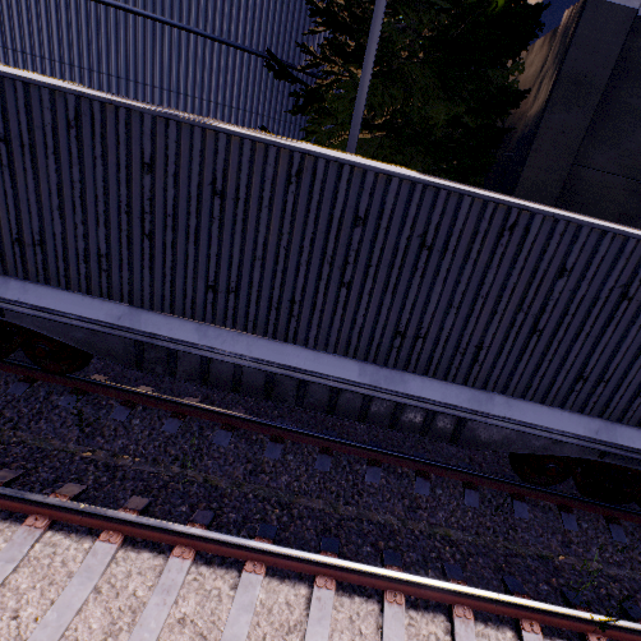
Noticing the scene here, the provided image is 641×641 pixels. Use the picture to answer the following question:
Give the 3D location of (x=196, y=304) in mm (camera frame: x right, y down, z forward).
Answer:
(-1628, -189, 5626)

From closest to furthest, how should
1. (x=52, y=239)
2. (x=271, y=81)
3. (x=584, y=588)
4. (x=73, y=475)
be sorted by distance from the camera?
(x=584, y=588), (x=73, y=475), (x=52, y=239), (x=271, y=81)

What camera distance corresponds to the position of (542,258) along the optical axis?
15.3ft

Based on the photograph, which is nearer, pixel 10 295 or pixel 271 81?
pixel 10 295

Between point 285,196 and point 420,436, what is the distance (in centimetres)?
372

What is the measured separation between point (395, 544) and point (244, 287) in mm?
3832

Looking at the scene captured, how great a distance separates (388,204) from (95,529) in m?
4.83

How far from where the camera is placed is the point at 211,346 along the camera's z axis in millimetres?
5572

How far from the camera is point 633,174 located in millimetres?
8233

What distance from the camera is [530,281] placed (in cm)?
480

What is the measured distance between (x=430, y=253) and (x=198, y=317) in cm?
317

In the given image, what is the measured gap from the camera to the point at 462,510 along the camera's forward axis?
18.6ft

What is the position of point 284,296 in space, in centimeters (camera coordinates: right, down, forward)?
(-45, -29, 539)

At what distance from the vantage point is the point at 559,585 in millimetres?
4778

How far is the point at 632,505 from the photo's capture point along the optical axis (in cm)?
628

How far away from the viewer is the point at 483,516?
18.5 feet

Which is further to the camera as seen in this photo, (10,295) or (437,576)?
(10,295)

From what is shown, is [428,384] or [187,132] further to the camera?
[428,384]

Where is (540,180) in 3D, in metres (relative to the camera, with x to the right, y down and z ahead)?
(4.61, -2.89, 8.37)

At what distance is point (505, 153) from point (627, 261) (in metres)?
6.94

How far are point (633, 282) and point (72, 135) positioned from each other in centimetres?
672

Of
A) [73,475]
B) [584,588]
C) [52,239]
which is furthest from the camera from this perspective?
[52,239]

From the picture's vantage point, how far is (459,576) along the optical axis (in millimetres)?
4515
